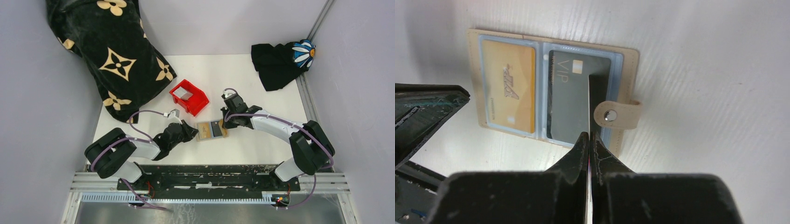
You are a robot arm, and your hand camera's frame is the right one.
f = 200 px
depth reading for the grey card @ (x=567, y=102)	7 inches
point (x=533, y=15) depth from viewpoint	7 inches
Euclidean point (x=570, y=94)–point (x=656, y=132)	3 inches
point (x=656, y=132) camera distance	7 inches
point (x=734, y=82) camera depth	6 inches
